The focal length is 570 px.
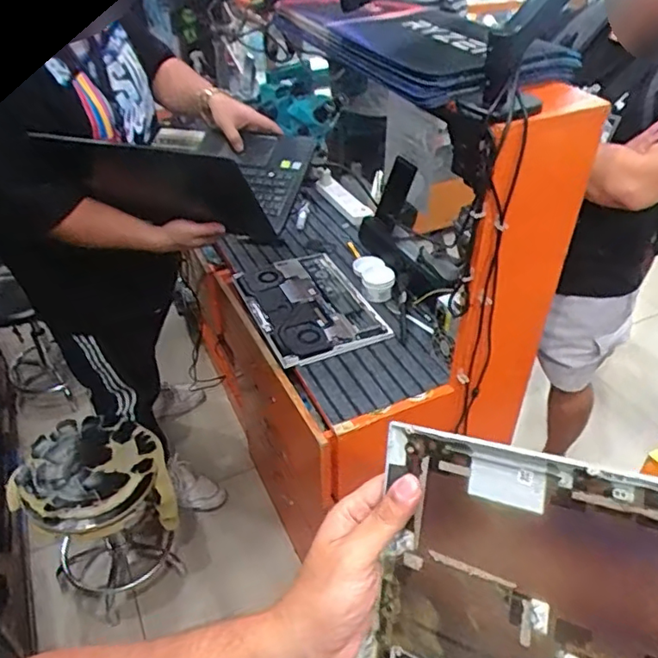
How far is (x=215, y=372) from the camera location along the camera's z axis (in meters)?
2.127

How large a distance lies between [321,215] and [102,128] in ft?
2.382

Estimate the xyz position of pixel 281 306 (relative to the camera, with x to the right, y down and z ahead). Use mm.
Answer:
(-114, -54, 1366)

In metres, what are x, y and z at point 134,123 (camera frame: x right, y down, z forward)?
(-0.411, -0.435, 1.212)

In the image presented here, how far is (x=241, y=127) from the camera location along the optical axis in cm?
121.2

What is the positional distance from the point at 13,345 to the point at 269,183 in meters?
1.540

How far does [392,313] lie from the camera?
1.349 m

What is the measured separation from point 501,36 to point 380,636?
75.7cm

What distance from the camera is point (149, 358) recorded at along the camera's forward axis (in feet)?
5.594

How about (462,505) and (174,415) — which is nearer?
(462,505)

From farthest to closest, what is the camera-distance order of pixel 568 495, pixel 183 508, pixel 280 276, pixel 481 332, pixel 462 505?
pixel 183 508, pixel 280 276, pixel 481 332, pixel 462 505, pixel 568 495

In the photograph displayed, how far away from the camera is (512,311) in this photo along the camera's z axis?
105.2cm

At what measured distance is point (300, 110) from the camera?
5.416ft

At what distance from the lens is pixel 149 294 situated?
1.437 m

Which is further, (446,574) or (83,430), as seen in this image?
(83,430)

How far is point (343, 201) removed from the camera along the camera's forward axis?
69.41 inches

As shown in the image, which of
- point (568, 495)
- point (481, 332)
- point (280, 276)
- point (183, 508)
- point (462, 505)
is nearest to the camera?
point (568, 495)

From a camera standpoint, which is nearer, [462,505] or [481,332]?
[462,505]

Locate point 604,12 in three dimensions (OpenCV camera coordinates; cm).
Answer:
(54.6, -62.8, 113.5)

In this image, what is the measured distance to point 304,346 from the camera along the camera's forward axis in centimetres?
123.5

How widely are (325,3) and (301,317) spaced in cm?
83.1

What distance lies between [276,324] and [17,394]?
4.514 feet

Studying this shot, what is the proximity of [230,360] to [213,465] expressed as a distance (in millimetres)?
373
